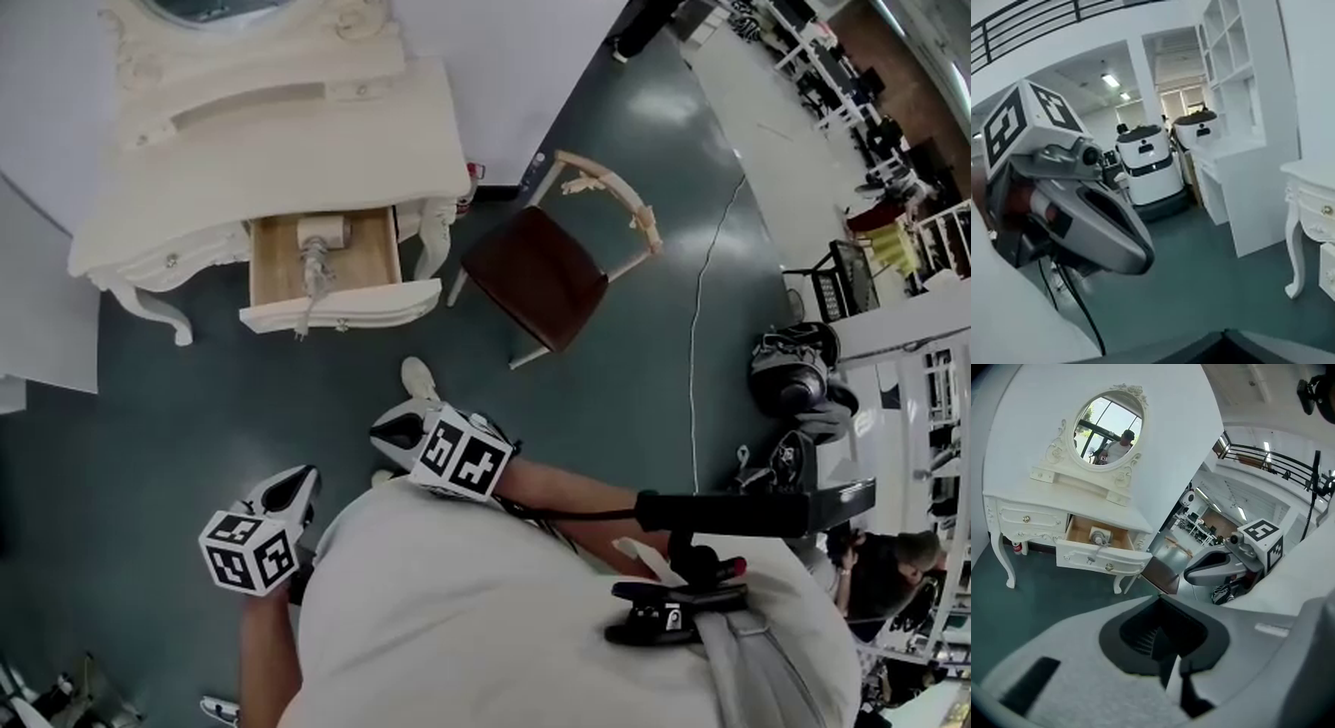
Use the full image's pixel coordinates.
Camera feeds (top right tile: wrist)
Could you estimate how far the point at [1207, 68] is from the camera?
2121 mm.
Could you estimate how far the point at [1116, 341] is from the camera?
1196 mm.
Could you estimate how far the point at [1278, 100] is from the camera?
1251 mm.
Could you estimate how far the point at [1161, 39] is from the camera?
3554 mm.
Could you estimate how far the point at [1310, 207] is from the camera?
638 mm.
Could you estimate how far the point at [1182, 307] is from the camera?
1259 mm.
